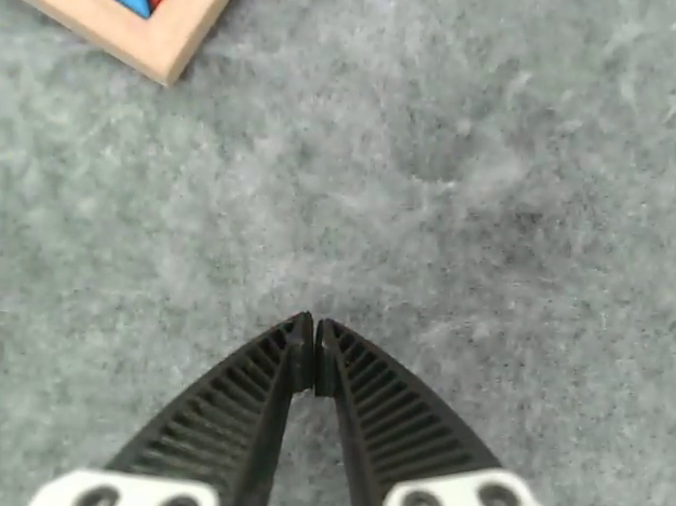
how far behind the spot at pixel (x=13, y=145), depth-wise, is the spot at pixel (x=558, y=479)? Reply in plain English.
By about 2.0 cm.
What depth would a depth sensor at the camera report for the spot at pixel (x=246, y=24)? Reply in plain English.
Around 13.4 cm.
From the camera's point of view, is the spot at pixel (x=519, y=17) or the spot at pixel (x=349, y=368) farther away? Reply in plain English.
That's the spot at pixel (x=519, y=17).
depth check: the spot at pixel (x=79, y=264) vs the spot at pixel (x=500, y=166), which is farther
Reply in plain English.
It would be the spot at pixel (x=500, y=166).
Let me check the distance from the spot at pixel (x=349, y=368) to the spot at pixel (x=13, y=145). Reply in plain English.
The distance is about 9.9 cm.
